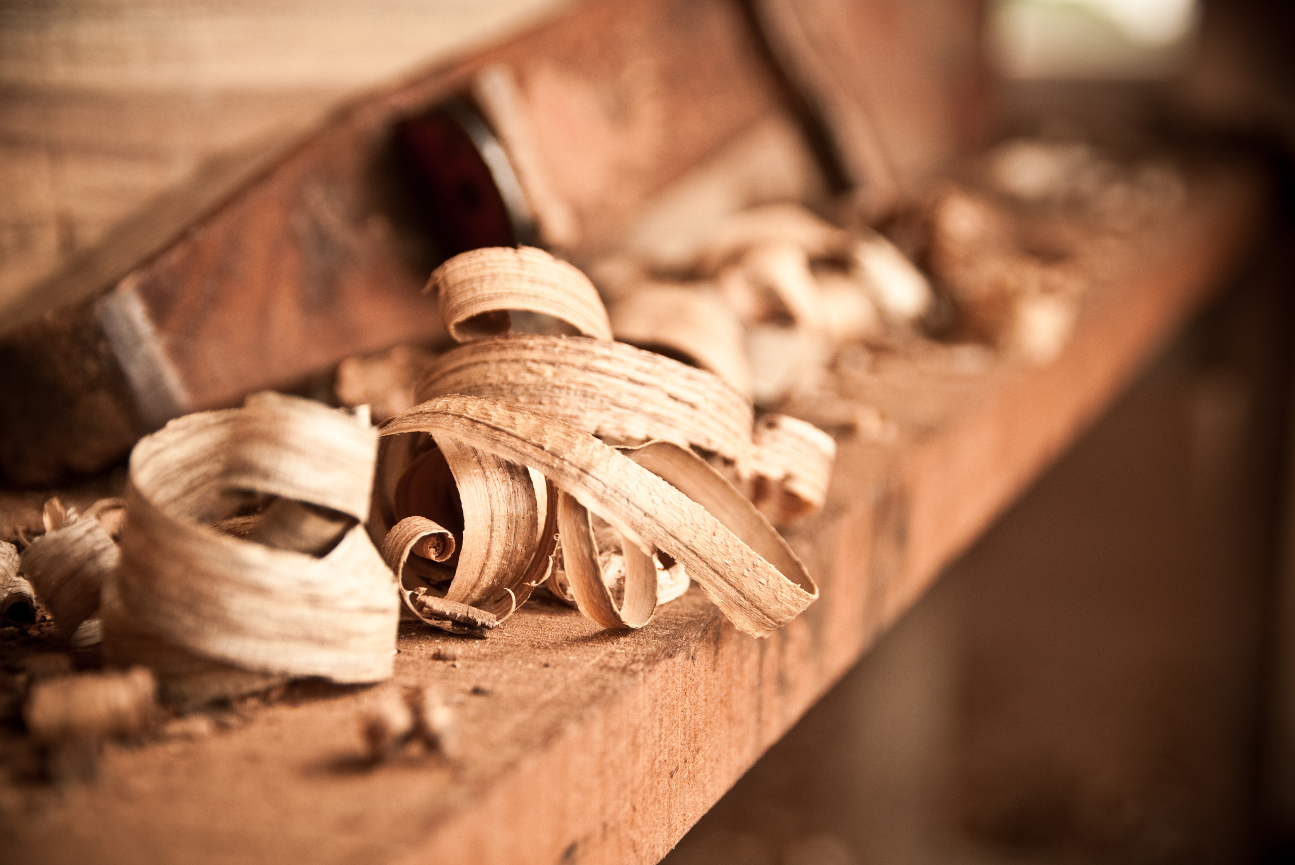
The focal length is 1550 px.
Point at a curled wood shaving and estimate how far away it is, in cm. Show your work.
Location: (639, 504)
Edge pixels: (433, 399), (813, 597)
Size in pixels = √((813 - 433)² + (597 - 399)²) = 428 px
Physical size ≈ 8.1 cm
Depth = focal length × physical size / size in pixels = 1550 × 8.1 / 428 = 29.3 cm
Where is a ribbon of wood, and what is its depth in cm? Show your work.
Location: (257, 570)
Edge pixels: (197, 697), (308, 402)
Size in pixels = √((308 - 197)² + (697 - 402)²) = 315 px
Physical size ≈ 5.4 cm
Depth = focal length × physical size / size in pixels = 1550 × 5.4 / 315 = 26.6 cm
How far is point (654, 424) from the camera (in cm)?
31.7
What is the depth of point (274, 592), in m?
0.259
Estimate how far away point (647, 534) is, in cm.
29.0
